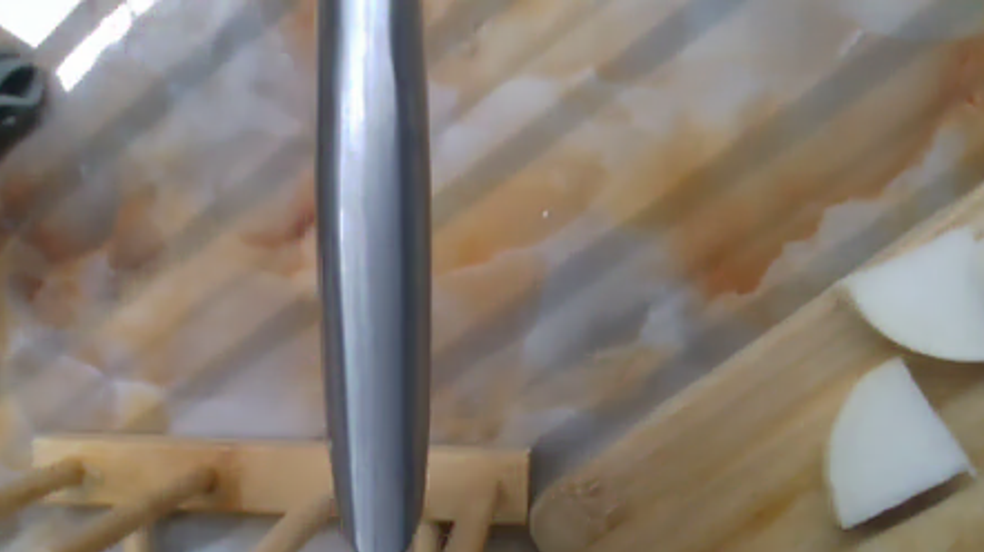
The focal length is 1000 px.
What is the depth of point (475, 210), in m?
0.301
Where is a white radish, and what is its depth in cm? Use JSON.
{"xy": [920, 297], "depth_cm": 25.3}
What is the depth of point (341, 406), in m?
0.151
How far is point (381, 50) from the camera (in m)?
0.138
